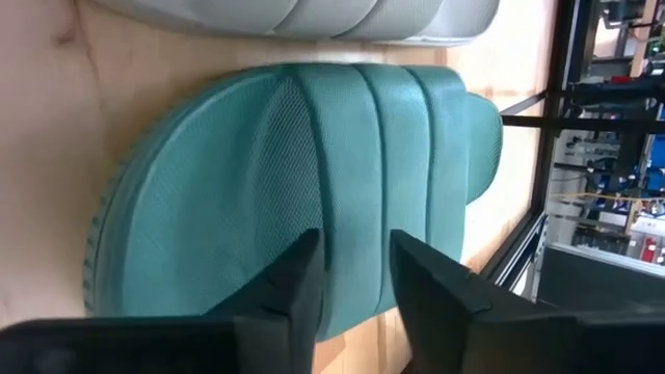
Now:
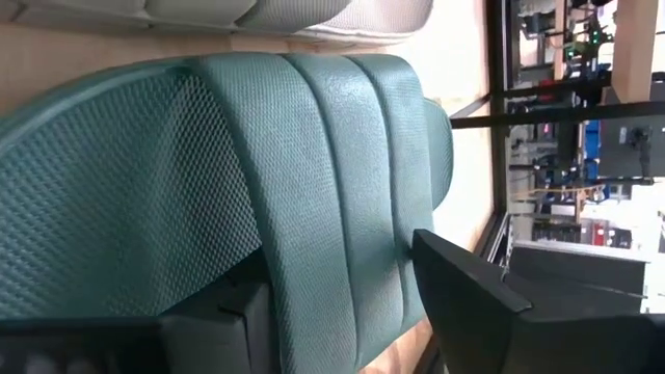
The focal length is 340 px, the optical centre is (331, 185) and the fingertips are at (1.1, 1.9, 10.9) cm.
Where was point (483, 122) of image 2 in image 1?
[534, 122]
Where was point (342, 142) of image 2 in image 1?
[392, 143]
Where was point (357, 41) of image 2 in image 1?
[422, 44]
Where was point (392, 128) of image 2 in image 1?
[435, 132]
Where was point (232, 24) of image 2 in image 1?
[330, 35]
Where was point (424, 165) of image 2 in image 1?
[464, 160]
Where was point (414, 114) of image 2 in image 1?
[456, 121]
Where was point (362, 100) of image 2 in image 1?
[413, 108]
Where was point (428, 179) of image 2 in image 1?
[465, 174]
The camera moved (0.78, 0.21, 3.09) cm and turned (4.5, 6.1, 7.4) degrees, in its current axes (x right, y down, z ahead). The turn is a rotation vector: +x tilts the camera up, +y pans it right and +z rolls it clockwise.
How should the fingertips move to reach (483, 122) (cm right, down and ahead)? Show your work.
Same point in image 1: (534, 122)
Lens distortion: small
Corrected for the turn = (534, 122) rotated by (-4.5, -6.1, -7.4) degrees = (478, 130)
Shift in y = 130 − 122 = 8 px, too small to triangulate
Depth by eye ≈ 32.6 cm
Right of the camera = (x − centre x) × depth / focal length = (483 − 331) × 32.6 / 340 = 14.6 cm
Down from the camera = (y − centre y) × depth / focal length = (122 − 185) × 32.6 / 340 = -6.0 cm
From the fingertips = (right, down, depth) − fingertips = (14.6, -6.0, 32.6) − (1.1, 1.9, 10.9) = (13.5, -7.9, 21.7) cm
Is that point where the fingertips would close? no
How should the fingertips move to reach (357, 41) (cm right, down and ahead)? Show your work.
Same point in image 1: (422, 44)
Lens distortion: small
Corrected for the turn = (422, 44) rotated by (-4.5, -6.1, -7.4) degrees = (366, 69)
Shift in y = 69 − 41 = 28 px
Pixels from centre = 69 − 185 = -116 px
Depth = (focal length × move down − pixels from centre × move ahead) / shift = (340 × 0.21 − (-116) × 3.09) / 28 = (71.4 − (-358.44)) / 28 = 429.84 / 28 = 15.4 cm
Right of the camera = (x − centre x) × depth / focal length = (357 − 331) × 15.4 / 340 = 1.2 cm
Down from the camera = (y − centre y) × depth / focal length = (41 − 185) × 15.4 / 340 = -6.5 cm
From the fingertips = (right, down, depth) − fingertips = (1.2, -6.5, 15.4) − (1.1, 1.9, 10.9) = (0.1, -8.4, 4.5) cm
Is that point where the fingertips would close? no
